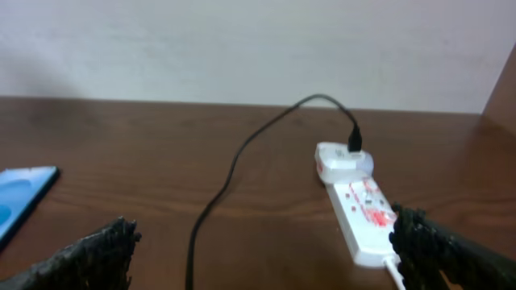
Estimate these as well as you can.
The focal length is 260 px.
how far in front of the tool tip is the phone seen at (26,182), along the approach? 22.1 cm
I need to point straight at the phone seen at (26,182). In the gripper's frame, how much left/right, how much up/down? 30.9 cm left, then 12.0 cm down
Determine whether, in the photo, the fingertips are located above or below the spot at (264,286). above
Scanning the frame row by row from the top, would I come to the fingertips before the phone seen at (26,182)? no
